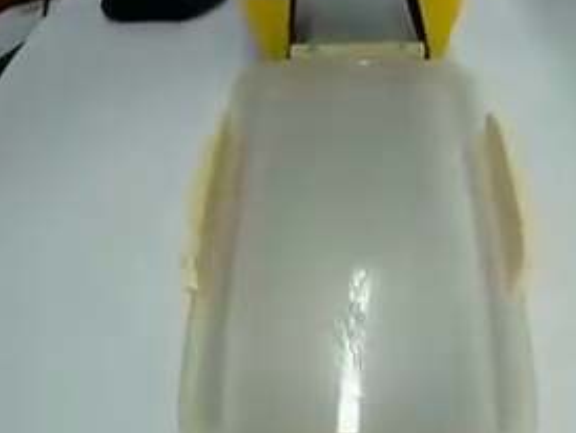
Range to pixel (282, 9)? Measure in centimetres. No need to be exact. About 18 cm.
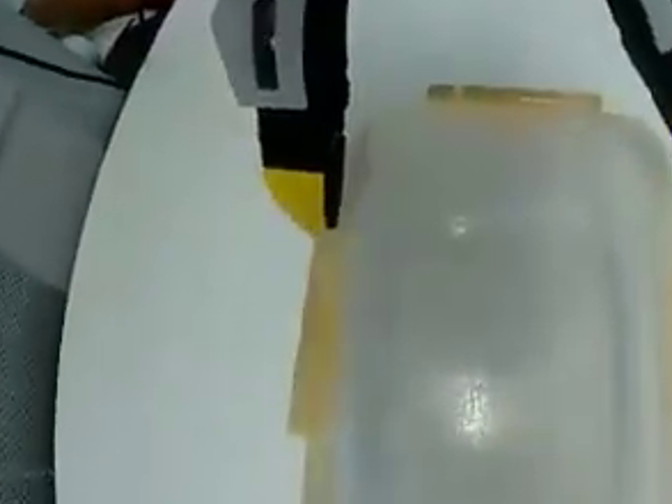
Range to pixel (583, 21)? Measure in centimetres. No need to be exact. About 26 cm.
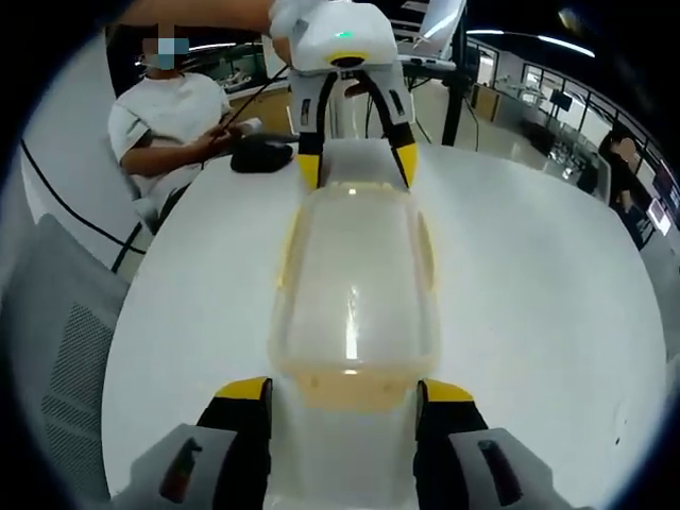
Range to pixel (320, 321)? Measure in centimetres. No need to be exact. About 15 cm.
